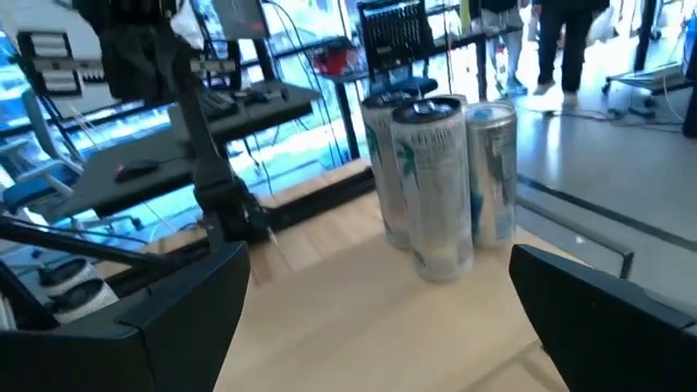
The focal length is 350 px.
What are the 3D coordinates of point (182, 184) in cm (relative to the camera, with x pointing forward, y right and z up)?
(99.8, -49.2, 3.2)

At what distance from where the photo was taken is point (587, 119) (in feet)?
9.371

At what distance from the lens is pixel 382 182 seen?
1.101ft

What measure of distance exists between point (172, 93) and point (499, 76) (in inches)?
148.49

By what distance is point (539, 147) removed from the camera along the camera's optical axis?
2618mm

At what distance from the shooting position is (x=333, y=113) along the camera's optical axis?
323.8cm

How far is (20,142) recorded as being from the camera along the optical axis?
8.654ft

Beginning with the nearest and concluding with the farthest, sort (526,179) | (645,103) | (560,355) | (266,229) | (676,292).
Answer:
(560,355)
(266,229)
(676,292)
(526,179)
(645,103)

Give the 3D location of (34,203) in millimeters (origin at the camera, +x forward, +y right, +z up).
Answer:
(2305, -2126, -49)

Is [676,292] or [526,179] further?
[526,179]

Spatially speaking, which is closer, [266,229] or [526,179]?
[266,229]

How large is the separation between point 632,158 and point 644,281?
3.769 ft

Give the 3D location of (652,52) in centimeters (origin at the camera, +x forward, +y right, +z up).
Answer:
(315.4, 268.7, 129.3)

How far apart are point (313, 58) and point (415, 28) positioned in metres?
0.882

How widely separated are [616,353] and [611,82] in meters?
4.100

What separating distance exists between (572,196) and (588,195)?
0.283 ft

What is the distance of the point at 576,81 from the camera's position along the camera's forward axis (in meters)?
3.146

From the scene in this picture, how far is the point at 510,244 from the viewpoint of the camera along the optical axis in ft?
1.139

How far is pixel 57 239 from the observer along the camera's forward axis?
56.5cm

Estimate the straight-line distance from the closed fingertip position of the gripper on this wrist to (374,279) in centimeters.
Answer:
24.6

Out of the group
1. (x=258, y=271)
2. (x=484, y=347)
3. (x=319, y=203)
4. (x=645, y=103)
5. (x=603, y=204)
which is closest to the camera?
(x=484, y=347)

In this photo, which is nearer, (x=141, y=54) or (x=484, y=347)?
(x=484, y=347)

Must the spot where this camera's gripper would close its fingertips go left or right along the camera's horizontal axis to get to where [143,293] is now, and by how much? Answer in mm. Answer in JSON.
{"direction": "left", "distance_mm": 53}

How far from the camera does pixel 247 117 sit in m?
1.056

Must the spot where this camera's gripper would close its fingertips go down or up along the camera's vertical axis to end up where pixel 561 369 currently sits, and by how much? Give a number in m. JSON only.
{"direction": "down", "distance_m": 0.024}

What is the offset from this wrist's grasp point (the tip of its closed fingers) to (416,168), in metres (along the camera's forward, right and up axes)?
(0.157, 0.035, 0.039)

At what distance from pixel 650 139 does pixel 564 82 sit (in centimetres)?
104.3
